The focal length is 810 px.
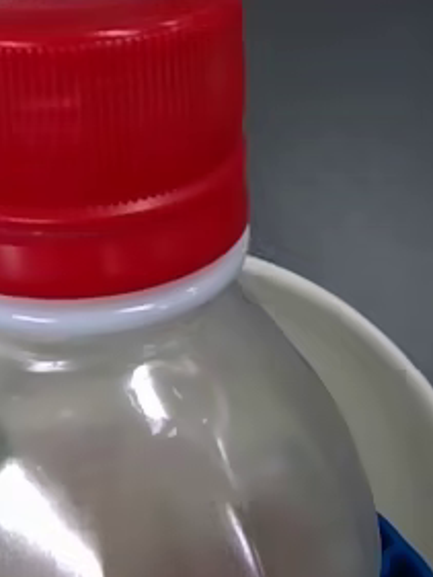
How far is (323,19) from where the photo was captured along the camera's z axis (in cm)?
139.9

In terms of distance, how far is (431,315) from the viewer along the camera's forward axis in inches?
50.12

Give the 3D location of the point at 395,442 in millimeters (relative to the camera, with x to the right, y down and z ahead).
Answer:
(59, 52, 288)

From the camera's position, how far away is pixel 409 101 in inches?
53.69

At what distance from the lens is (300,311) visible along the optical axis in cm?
28.9

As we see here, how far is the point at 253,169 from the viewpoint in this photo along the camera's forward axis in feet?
4.338

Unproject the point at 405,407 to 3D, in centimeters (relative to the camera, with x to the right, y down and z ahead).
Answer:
(6.1, 3.9, 27.9)

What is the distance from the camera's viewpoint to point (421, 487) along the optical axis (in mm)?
282

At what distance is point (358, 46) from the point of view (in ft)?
4.553

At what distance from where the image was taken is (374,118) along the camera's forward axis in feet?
4.441

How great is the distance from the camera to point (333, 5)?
1.407 meters

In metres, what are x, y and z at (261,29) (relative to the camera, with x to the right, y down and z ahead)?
(0.076, -0.445, 1.389)
